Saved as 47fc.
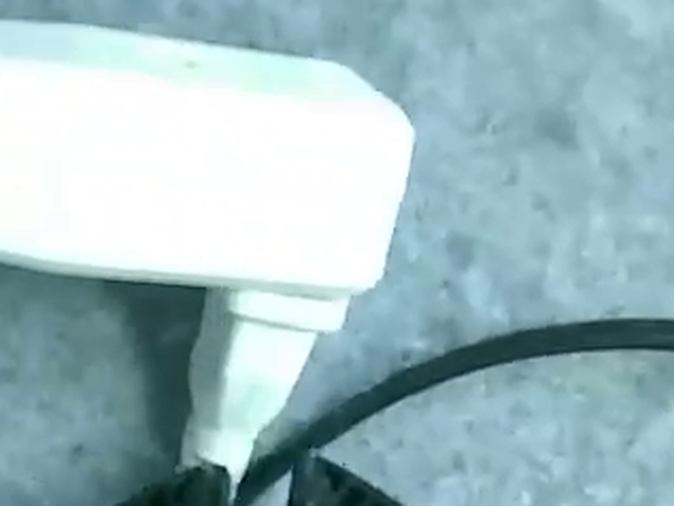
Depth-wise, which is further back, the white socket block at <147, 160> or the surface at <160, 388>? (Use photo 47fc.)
the surface at <160, 388>

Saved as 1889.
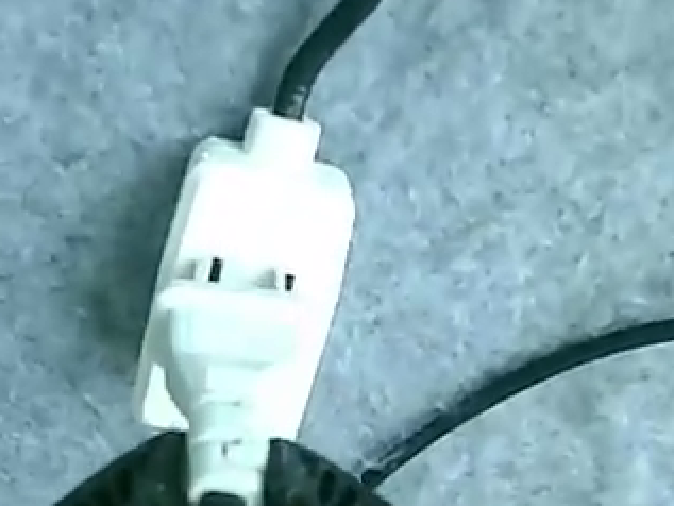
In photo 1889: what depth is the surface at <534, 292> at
6.9 in

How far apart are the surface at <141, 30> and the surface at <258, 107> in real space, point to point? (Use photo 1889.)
0.9 in

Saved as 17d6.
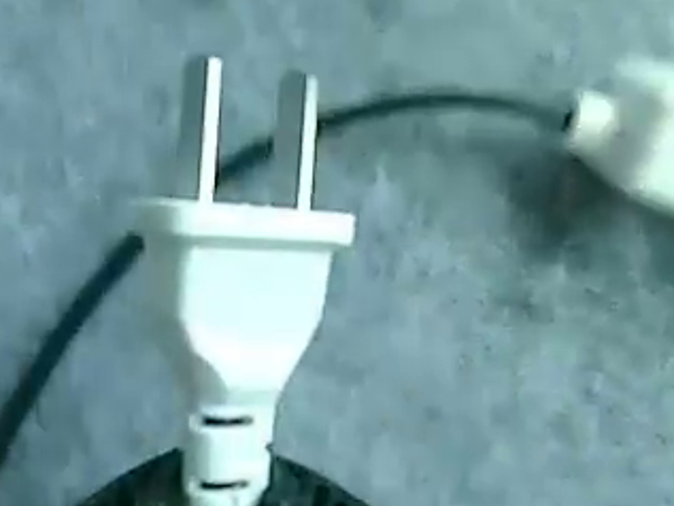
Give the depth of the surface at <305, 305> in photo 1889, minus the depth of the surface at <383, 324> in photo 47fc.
1.3 in

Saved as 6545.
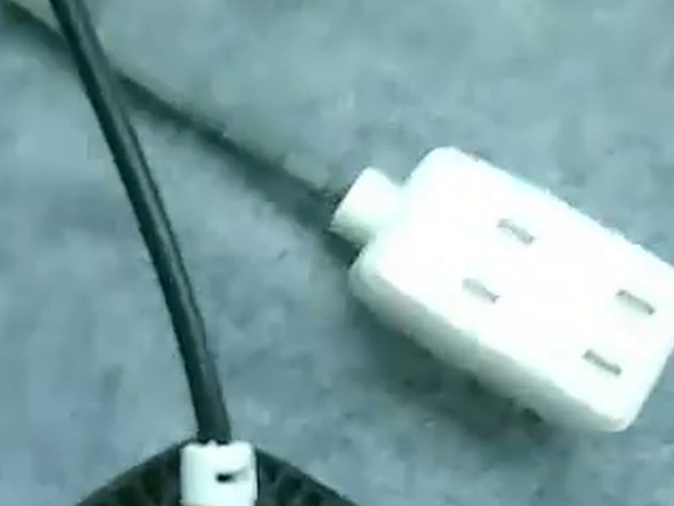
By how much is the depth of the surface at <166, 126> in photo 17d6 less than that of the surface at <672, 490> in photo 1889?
1.5 in

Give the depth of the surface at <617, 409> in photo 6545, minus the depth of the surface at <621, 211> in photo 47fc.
1.2 in

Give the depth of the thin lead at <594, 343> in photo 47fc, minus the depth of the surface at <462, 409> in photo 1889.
-2.7 in

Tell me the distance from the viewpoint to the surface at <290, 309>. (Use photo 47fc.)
3.9 in

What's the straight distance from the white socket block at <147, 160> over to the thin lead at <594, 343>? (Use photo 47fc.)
2.4 in

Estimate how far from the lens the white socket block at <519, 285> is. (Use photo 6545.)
6.0 in

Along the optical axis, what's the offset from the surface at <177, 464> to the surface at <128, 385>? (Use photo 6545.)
1.6 in

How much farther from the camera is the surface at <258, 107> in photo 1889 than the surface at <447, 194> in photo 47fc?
1.7 in

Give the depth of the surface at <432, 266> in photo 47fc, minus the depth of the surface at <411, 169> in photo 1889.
-1.9 in

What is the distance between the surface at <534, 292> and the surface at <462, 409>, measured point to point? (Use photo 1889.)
1.1 in

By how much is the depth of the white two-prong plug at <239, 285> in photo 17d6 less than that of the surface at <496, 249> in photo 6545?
1.8 in

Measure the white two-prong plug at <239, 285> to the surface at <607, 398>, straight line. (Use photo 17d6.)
3.6 in

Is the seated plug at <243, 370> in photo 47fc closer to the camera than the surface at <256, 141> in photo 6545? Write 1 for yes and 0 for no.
1

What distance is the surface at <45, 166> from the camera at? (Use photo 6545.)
6.3 in

